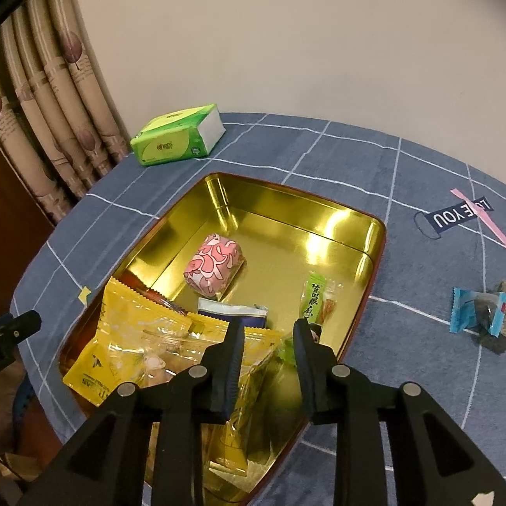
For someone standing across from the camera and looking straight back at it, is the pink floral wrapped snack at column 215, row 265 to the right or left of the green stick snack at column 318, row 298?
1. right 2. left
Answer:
1. right
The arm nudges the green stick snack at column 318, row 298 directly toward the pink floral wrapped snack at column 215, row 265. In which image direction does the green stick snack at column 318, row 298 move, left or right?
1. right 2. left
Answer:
2. left
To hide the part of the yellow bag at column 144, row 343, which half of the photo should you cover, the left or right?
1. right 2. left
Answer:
2. left
